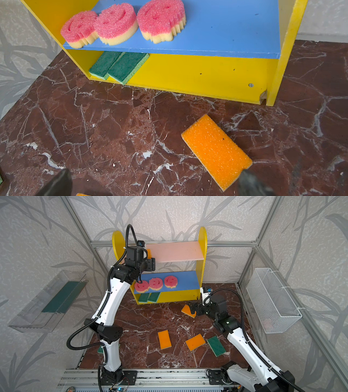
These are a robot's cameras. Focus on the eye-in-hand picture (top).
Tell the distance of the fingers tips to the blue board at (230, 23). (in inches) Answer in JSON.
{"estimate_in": 12.6}
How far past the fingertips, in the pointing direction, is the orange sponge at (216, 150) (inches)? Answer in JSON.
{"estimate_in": 7.0}
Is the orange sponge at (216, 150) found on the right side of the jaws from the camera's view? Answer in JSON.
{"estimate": true}
